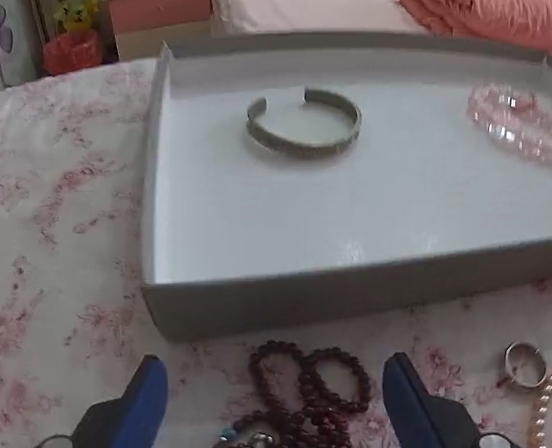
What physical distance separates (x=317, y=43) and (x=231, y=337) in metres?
0.223

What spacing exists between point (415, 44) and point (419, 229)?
0.180m

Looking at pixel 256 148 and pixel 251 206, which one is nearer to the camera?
pixel 251 206

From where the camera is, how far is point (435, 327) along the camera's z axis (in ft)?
0.522

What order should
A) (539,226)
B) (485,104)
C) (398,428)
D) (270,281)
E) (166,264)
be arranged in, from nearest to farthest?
(398,428)
(270,281)
(166,264)
(539,226)
(485,104)

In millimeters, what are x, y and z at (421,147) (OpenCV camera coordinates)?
(85, -46, 239)

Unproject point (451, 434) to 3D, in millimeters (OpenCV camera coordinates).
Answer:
(37, 44, 77)

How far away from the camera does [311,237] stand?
19.0 centimetres

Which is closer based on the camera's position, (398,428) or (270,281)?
(398,428)

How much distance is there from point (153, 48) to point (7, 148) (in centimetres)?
170.6

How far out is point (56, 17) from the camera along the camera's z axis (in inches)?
65.21

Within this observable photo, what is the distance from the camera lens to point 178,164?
0.737ft

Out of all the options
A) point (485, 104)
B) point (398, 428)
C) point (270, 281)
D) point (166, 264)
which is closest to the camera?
point (398, 428)

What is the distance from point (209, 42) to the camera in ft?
0.904

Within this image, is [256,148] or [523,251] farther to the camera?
[256,148]

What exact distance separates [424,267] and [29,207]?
198mm

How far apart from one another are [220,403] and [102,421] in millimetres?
62

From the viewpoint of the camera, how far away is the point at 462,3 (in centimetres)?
99.4

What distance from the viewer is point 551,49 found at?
1.004 m

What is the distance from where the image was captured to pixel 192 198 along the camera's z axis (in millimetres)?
206

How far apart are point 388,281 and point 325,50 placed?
20.7 centimetres

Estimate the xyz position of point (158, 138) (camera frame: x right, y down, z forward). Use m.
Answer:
(-0.058, -0.043, 0.205)

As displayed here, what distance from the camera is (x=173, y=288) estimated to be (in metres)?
0.129
